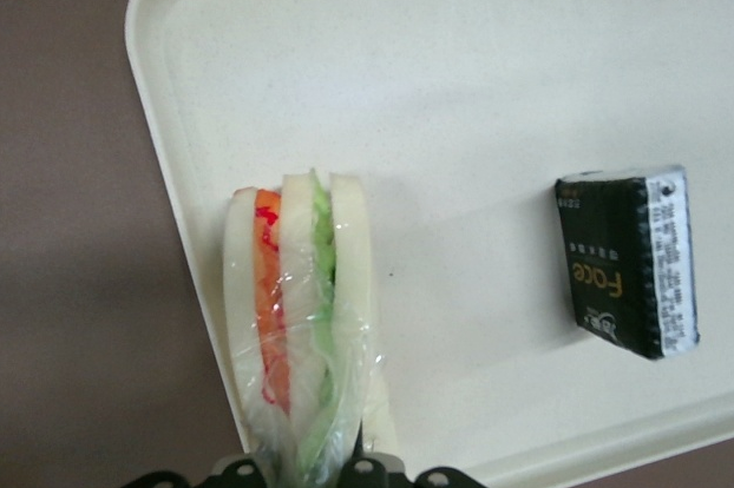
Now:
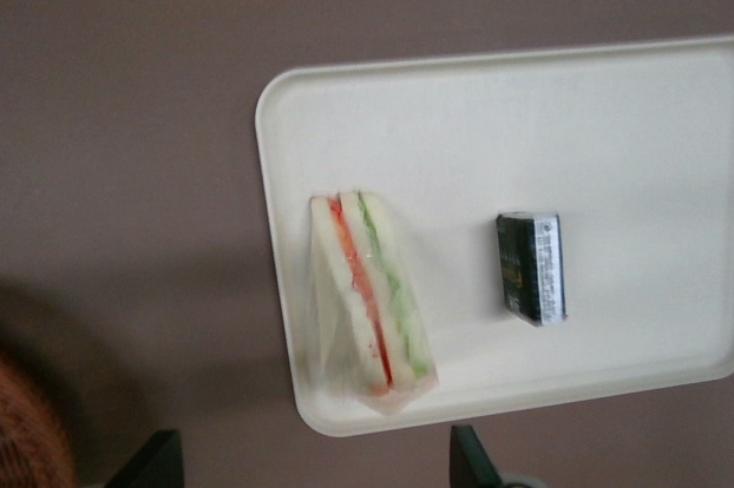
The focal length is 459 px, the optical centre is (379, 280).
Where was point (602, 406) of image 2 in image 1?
[724, 453]
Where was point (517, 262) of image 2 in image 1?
[610, 254]
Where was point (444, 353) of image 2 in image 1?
[488, 406]
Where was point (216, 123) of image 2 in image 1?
[60, 59]
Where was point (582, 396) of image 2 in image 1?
[695, 443]
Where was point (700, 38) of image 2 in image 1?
out of view
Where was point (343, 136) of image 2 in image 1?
[292, 68]
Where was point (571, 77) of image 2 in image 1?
out of view
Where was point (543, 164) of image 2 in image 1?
[620, 92]
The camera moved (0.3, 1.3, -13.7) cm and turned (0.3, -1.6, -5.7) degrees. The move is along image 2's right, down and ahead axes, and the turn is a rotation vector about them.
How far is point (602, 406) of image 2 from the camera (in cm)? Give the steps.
Same point in image 1: (724, 453)
Lens distortion: small
With the camera's turn undone = (724, 453) rotated by (-0.3, 1.6, 5.7) degrees = (726, 494)
Parallax in x = 726 - 602 = 124 px
Pixels from centre = 726 - 379 = 347 px
Depth = (focal length × move right - pixels from centre × move ahead) / parallax = (459 × 0.3 - 347 × (-13.7)) / 124 = (137.7 - (-4753.9)) / 124 = 4891.6 / 124 = 39.4 cm
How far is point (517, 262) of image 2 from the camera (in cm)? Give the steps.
Same point in image 1: (610, 254)
Lens distortion: small
With the camera's turn undone = (610, 254) rotated by (-0.3, 1.6, 5.7) degrees = (628, 280)
Parallax in x = 628 - 517 = 111 px
Pixels from centre = 628 - 379 = 249 px
Depth = (focal length × move right - pixels from centre × move ahead) / parallax = (459 × 0.3 - 249 × (-13.7)) / 111 = (137.7 - (-3411.3)) / 111 = 3549 / 111 = 32.0 cm
